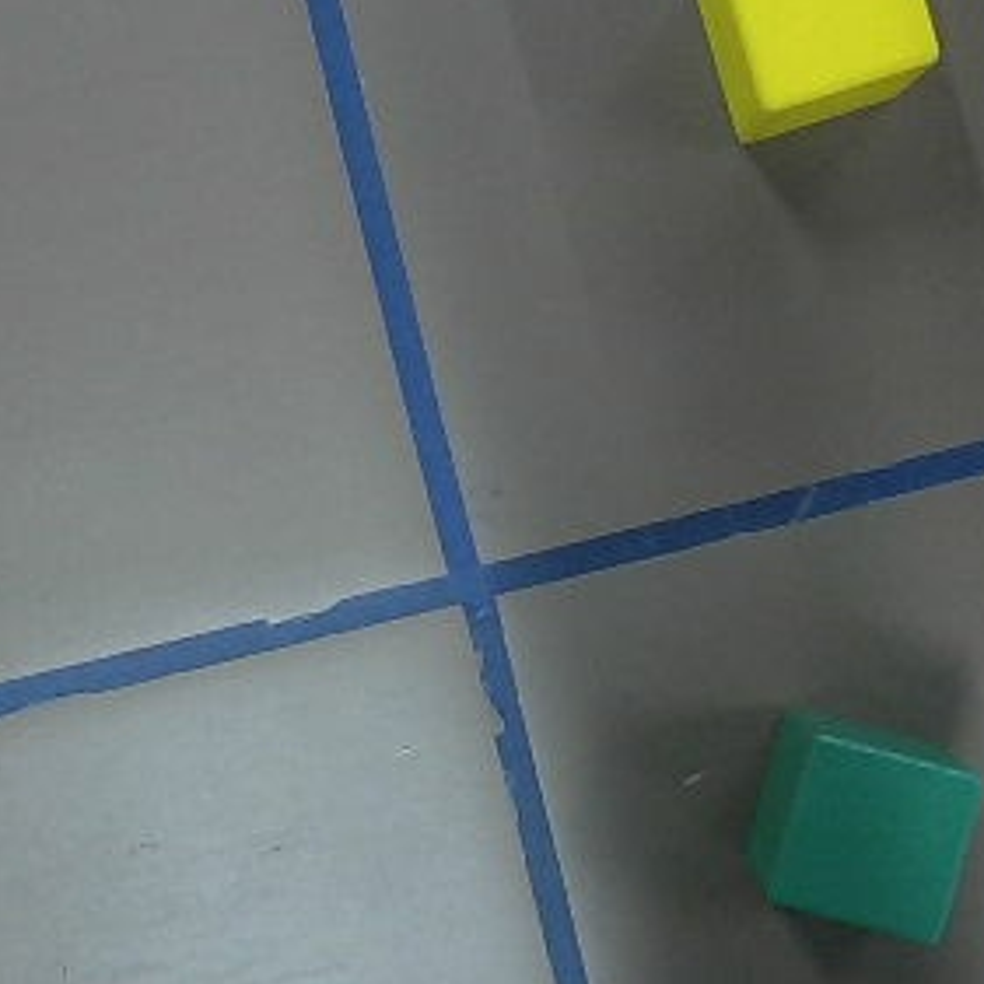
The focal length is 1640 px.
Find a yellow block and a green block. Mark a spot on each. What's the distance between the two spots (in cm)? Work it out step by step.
Yellow block: pixel (814, 5), depth ≈ 42.8 cm
Green block: pixel (863, 835), depth ≈ 44.6 cm
Gap across the image ≈ 22.0 cm
Depth gap = 44.6 - 42.8 = 1.8 cm
Distance = √(gap across the image² + depth gap²) = √(22.0² + 1.8²) = 22.1 cm
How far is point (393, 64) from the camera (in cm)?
47.2
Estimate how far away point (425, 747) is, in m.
0.50
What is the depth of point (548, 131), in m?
0.47
